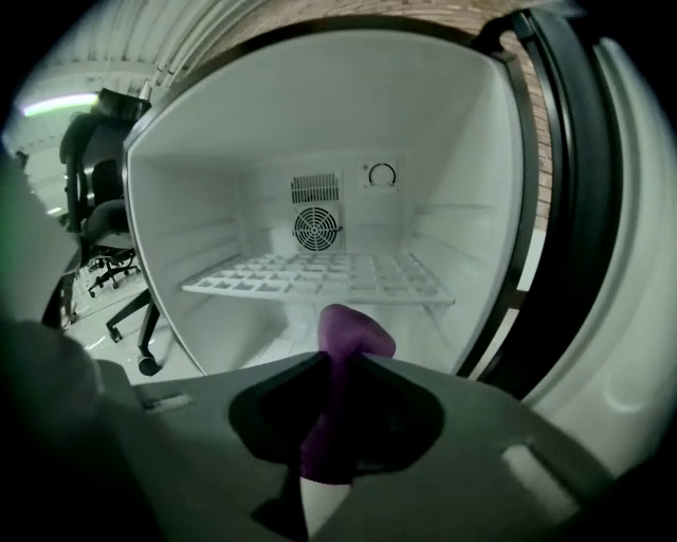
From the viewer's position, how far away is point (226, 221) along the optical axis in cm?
27.5

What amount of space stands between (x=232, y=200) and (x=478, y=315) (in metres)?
0.42

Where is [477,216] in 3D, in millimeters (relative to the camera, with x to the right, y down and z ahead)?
(111, -47, 101)

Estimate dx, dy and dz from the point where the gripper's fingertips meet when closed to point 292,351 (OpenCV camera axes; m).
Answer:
(-0.109, 0.137, 0.256)

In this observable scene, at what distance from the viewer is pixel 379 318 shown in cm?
37.0

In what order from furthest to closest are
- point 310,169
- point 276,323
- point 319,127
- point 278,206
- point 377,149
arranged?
point 276,323 → point 278,206 → point 310,169 → point 377,149 → point 319,127

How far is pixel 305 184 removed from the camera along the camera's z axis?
0.900 feet

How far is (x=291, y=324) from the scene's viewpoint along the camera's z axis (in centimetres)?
41.9

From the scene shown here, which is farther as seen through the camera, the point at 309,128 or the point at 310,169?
the point at 310,169

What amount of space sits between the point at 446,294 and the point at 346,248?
8.02 inches

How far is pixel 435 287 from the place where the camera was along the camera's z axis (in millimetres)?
166

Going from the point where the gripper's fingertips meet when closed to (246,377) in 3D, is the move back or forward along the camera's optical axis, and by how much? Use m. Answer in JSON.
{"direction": "back", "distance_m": 0.046}

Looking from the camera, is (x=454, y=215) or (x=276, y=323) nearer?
(x=454, y=215)

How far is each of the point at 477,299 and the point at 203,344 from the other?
1.285ft

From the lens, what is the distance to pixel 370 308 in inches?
14.32

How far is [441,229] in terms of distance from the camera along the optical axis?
16.1 centimetres

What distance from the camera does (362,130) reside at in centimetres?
18.0

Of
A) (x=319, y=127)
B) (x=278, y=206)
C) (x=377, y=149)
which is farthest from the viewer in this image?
(x=278, y=206)

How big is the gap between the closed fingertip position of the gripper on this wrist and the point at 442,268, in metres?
0.15

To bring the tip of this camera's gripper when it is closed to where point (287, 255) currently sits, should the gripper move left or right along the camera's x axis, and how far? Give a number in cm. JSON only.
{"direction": "left", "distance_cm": 9.9}

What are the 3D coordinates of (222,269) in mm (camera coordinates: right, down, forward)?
(-205, -9, 244)

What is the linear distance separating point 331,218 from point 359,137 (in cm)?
14.5

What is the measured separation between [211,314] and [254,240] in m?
0.18

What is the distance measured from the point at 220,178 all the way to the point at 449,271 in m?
0.40

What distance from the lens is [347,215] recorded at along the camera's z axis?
11.33 inches

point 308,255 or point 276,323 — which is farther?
point 276,323

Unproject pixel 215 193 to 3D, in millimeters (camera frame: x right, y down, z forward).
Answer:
(-231, -151, 234)
